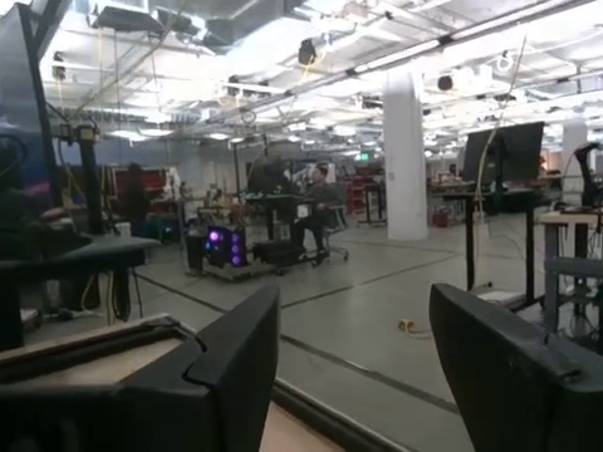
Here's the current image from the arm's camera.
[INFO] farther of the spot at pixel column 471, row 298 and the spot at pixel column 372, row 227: the spot at pixel column 372, row 227
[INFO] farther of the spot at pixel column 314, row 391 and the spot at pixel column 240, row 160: the spot at pixel column 240, row 160
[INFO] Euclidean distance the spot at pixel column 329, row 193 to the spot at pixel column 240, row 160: 133 cm
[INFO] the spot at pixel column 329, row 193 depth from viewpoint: 565 cm
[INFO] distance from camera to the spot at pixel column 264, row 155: 569 cm
